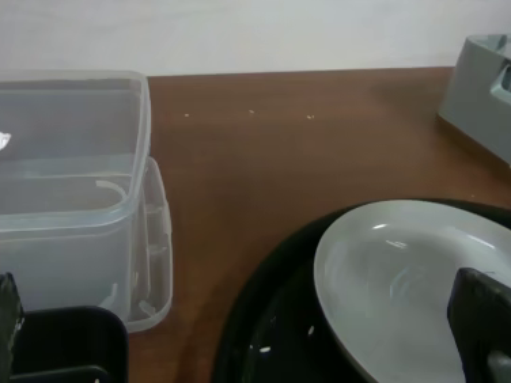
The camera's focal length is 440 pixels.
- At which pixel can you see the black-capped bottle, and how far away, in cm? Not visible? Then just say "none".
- none
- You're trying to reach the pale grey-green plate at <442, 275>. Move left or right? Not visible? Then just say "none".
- right
